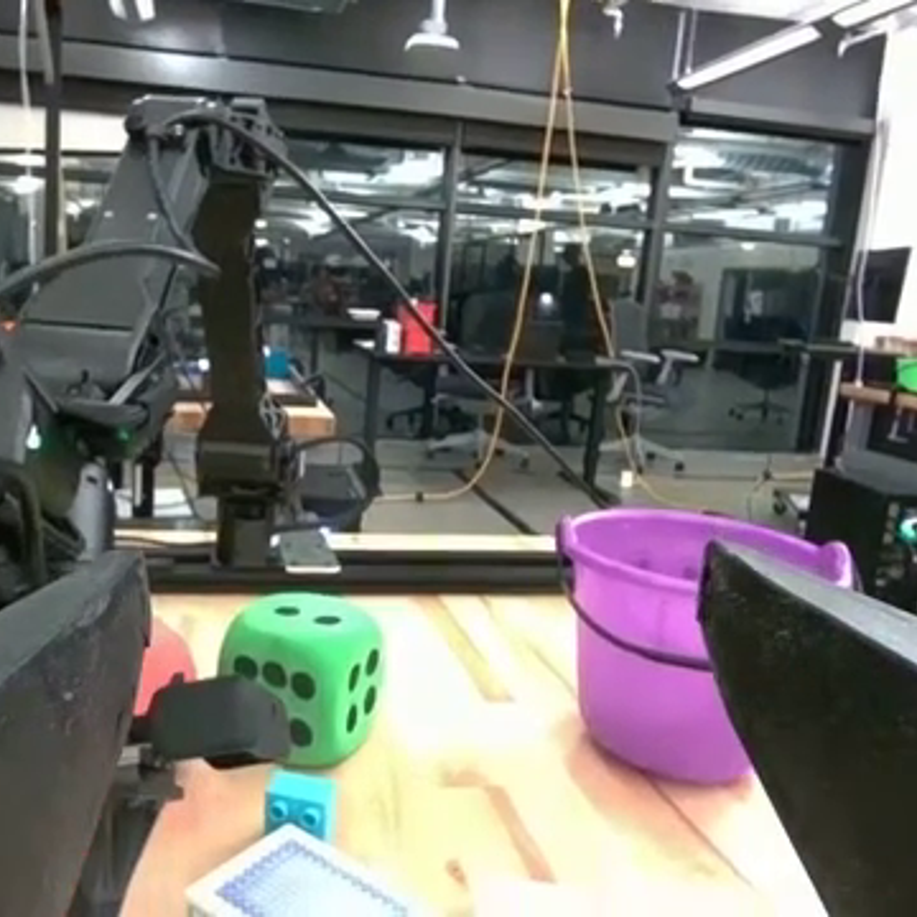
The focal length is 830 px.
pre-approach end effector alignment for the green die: Left by 4.5 cm, then down by 21.0 cm
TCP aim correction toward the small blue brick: Left by 4.0 cm, then down by 23.9 cm
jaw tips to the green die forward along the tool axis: 30.2 cm
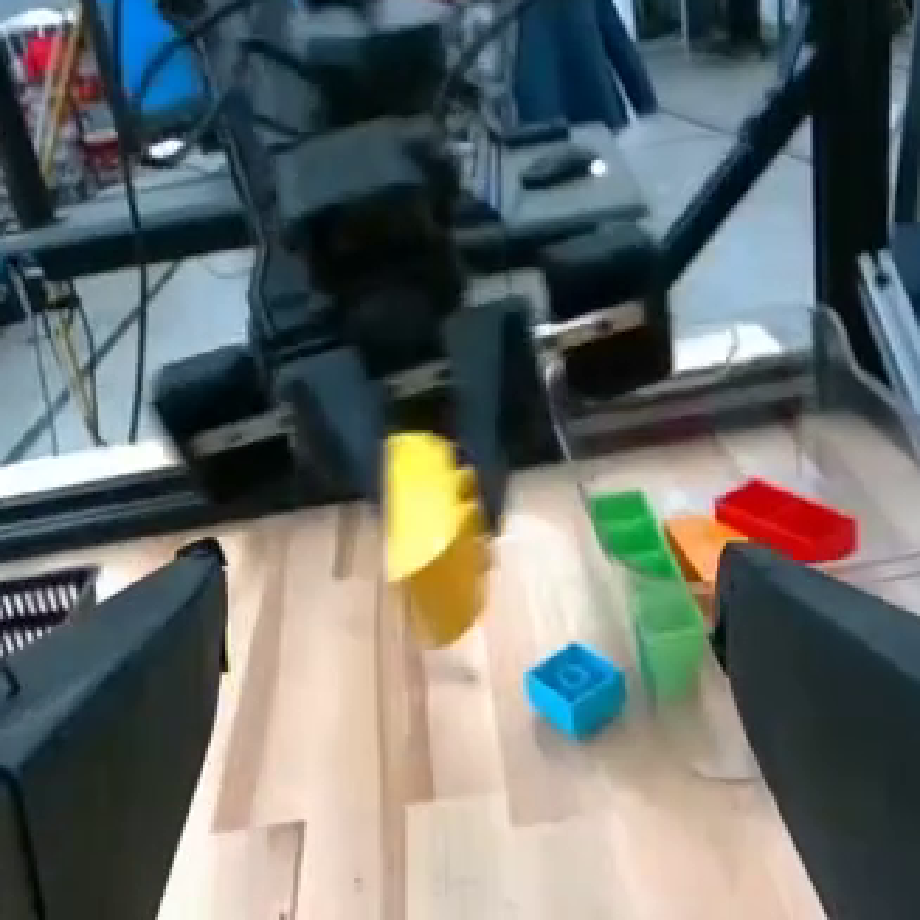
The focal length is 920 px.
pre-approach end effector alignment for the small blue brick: Right by 6.8 cm, then down by 19.6 cm
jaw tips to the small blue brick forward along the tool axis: 25.1 cm
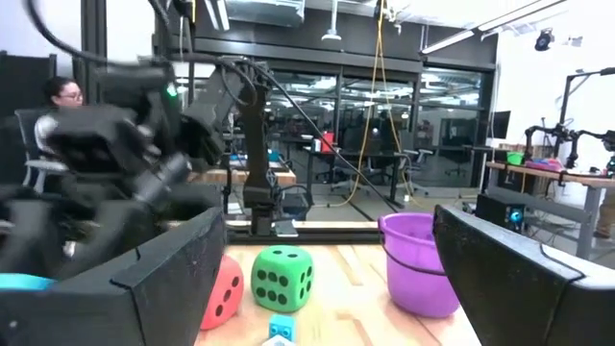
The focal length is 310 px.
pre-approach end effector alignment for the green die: Left by 4.5 cm, then down by 24.5 cm
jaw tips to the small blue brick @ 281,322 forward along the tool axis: 20.9 cm
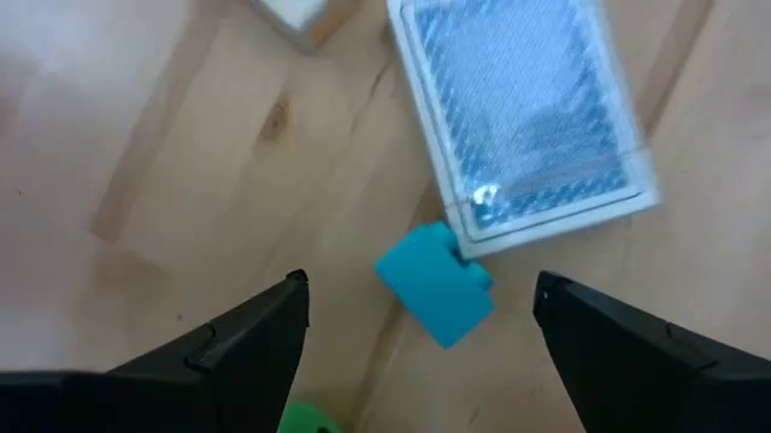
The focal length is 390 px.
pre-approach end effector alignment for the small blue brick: Right by 0.4 cm, then up by 0.1 cm
